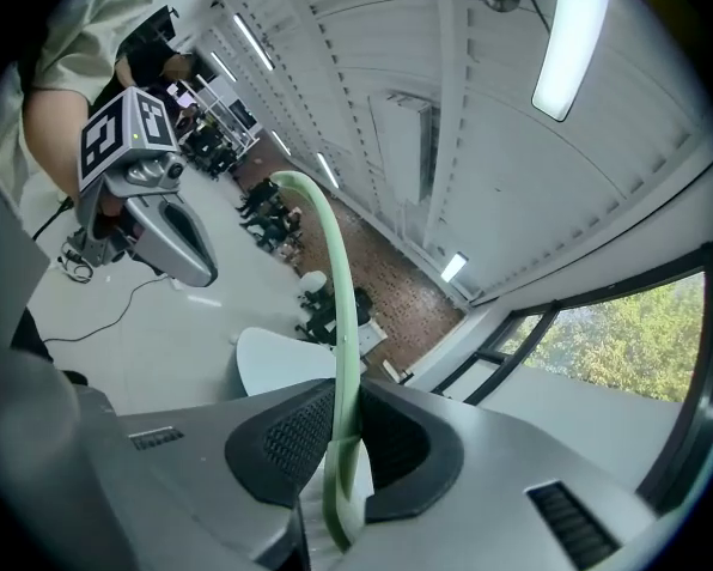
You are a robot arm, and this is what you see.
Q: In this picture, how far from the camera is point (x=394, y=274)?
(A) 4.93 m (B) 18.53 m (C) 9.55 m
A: (A) 4.93 m
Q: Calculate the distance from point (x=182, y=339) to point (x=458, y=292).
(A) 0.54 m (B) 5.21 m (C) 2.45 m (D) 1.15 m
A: (B) 5.21 m
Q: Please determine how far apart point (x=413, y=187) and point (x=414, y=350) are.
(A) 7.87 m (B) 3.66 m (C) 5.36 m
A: (B) 3.66 m
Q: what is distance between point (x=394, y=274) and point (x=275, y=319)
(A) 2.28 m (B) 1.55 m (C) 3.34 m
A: (C) 3.34 m
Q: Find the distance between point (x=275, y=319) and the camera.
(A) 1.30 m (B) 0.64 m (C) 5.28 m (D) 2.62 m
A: (D) 2.62 m
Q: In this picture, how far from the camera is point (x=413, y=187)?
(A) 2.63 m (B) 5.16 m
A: (A) 2.63 m
